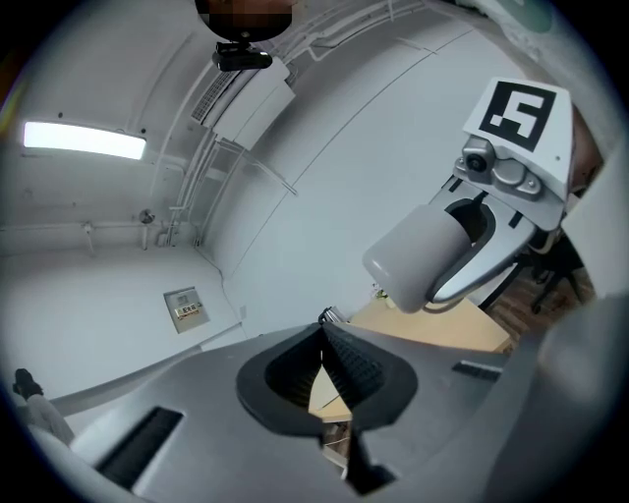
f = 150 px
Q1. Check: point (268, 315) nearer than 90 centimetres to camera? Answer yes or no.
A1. no

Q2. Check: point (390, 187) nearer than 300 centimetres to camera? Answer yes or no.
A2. yes

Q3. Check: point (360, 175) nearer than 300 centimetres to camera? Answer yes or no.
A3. yes

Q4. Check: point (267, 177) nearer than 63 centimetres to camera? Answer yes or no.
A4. no

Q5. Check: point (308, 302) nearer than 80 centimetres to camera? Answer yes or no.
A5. no

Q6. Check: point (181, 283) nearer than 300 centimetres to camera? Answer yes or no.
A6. yes

